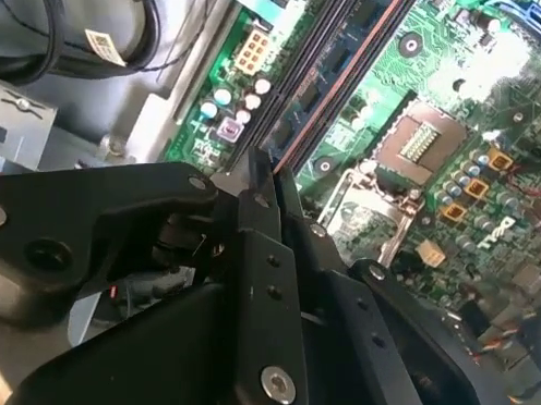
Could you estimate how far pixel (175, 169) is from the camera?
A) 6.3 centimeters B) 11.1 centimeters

B

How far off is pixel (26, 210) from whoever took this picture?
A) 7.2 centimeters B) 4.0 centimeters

A

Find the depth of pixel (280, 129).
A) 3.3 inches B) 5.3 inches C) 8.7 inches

C

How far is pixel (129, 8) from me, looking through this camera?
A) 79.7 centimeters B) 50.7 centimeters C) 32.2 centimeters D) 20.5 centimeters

D

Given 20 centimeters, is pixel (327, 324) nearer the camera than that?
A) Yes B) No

A

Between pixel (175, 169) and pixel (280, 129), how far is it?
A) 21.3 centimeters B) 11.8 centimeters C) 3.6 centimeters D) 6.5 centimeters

B

